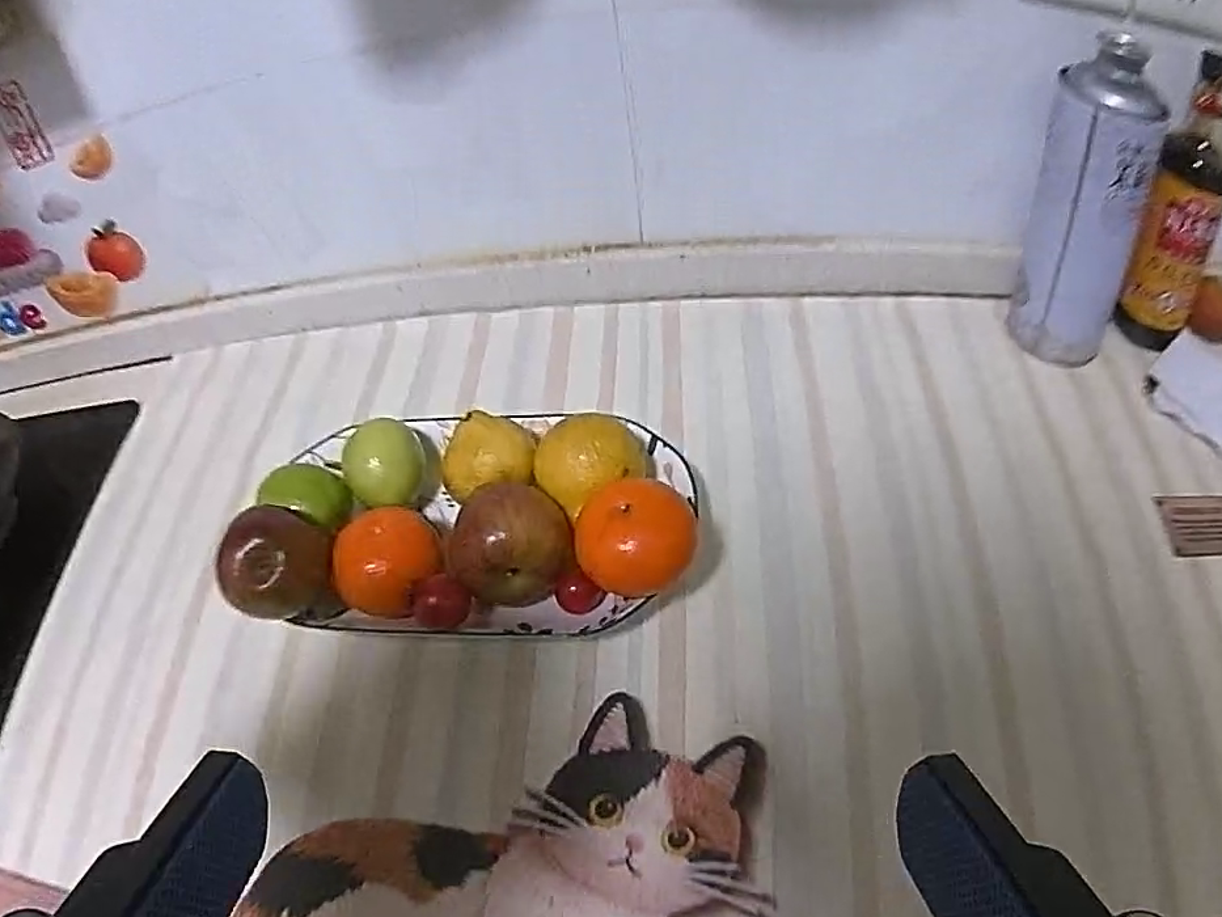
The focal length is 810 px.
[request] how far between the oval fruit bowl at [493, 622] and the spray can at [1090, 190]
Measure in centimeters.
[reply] 45.9 centimeters
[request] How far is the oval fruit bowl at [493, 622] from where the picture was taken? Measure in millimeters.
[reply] 440 millimeters
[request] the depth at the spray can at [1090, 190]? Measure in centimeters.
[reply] 40.7 centimeters
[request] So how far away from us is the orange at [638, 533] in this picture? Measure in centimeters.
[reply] 39.5 centimeters
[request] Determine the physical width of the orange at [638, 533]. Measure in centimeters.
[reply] 6.0 centimeters
